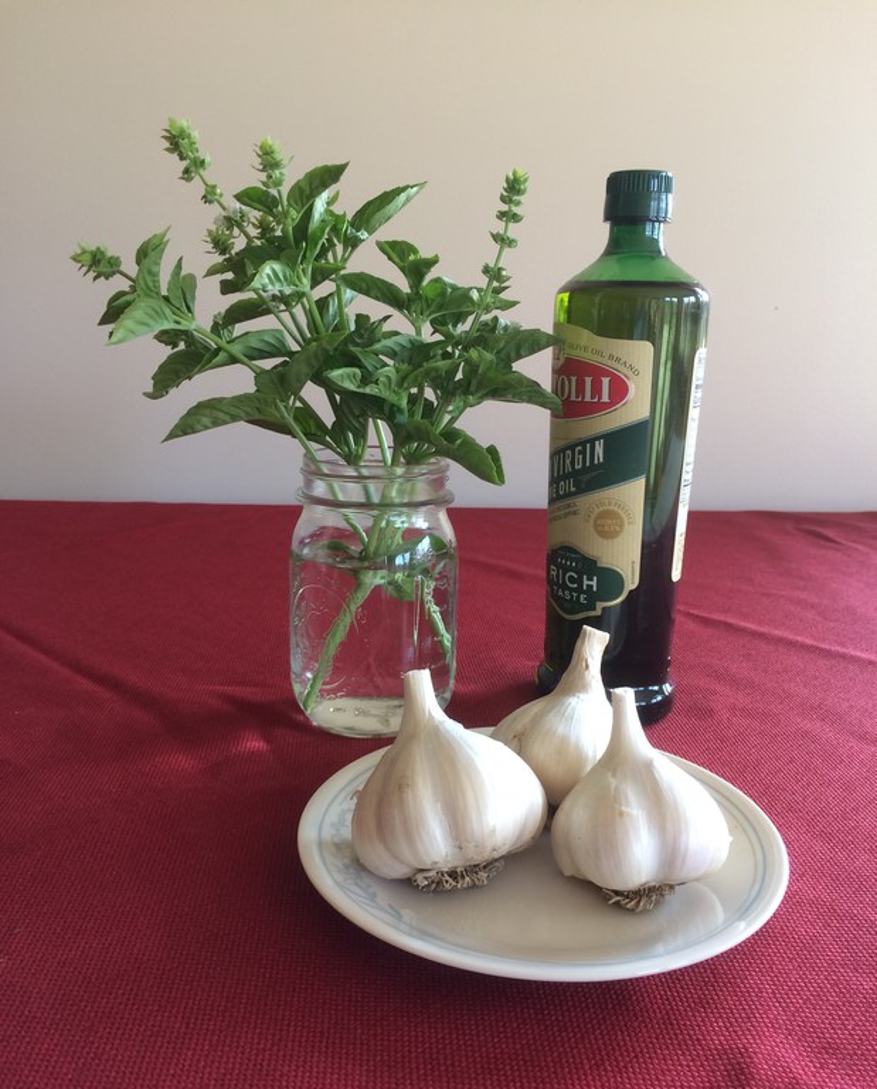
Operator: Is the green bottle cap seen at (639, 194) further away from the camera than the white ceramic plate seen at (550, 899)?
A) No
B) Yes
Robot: B) Yes
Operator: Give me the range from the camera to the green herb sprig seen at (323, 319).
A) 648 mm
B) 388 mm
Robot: A) 648 mm
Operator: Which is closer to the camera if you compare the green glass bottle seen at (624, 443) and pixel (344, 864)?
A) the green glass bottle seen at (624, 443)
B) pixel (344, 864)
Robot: B) pixel (344, 864)
